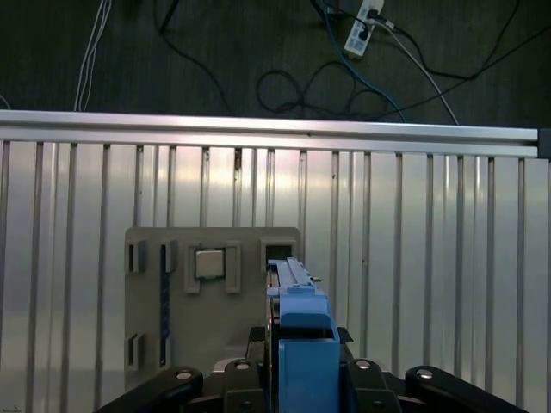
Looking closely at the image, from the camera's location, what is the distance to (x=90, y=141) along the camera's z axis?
413mm

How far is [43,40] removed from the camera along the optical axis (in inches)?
49.23

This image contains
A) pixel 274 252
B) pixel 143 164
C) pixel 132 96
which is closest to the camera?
pixel 274 252

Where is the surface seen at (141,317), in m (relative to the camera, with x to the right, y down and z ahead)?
(-0.156, 0.126, 0.400)

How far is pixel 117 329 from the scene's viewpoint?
1.330 feet

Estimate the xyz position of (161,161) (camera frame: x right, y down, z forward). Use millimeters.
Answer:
(-137, -61, 414)

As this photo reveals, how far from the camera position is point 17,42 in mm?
1248

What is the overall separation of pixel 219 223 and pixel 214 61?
1.033 metres

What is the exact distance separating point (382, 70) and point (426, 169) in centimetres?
100.7

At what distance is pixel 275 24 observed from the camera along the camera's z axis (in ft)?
4.176

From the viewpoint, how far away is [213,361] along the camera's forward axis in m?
0.403

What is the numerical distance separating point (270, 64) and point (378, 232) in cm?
103.2

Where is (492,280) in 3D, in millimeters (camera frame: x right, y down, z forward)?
(276, 86, 425)

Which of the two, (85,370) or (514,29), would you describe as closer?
(85,370)

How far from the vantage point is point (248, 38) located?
126.8 cm

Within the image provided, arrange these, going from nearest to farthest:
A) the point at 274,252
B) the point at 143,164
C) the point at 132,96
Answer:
the point at 274,252 < the point at 143,164 < the point at 132,96

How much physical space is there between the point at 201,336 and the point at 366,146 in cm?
30.5

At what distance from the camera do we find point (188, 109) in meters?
1.249

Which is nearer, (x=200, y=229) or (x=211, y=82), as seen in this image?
(x=200, y=229)

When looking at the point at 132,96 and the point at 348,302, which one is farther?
the point at 132,96

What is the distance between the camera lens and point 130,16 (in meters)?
1.256

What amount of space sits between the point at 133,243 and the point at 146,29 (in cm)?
117.3

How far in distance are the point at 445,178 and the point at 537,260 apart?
0.156 meters
